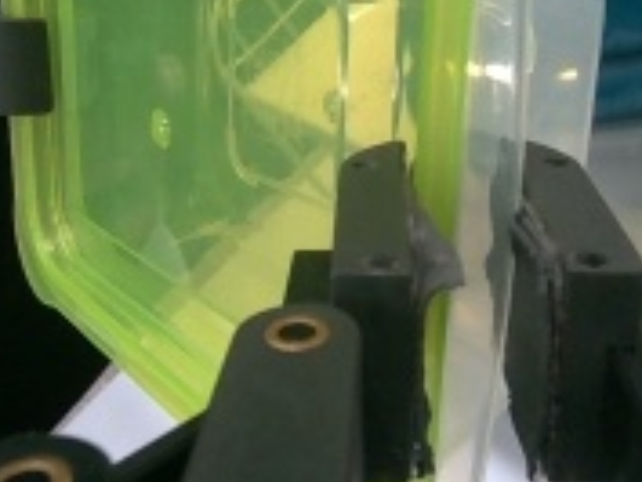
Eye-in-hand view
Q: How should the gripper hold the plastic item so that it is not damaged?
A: It should hold the plastic firmly but gently, as excessive force could crack or bend it.
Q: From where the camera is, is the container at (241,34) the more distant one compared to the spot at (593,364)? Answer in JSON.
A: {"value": true}
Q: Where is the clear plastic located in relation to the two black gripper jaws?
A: The clear plastic is between the two black gripper jaws.
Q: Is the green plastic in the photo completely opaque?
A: No, the green plastic is see-through.
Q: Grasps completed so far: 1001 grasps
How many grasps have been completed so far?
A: 1001 grasps
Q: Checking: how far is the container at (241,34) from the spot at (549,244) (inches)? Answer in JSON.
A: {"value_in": 4.9}
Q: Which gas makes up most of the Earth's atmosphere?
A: Nitrogen
